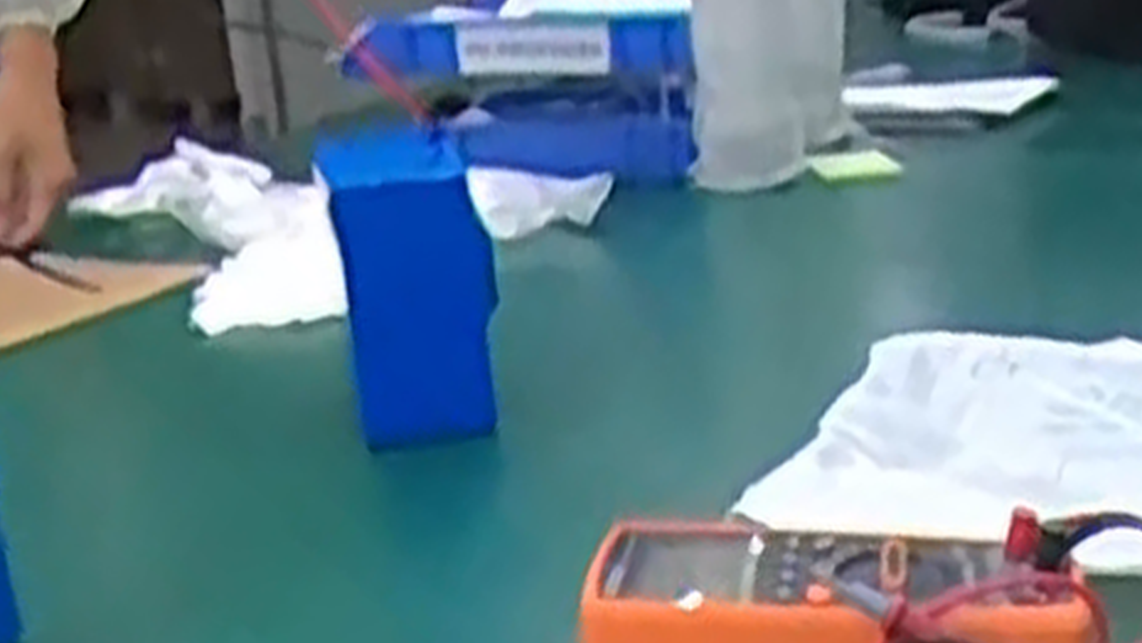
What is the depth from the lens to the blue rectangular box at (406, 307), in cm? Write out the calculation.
Edges: (389, 127), (445, 441)
Physical size across the line of sight ~ 17.0 cm
Apparent size = sqrt((445 - 389)**2 + (441 - 127)**2) = 319 px
Focal length ~ 1920 px
Distance = focal length * physical size / apparent size = 1920 * 17.0 / 319 = 102.3 cm
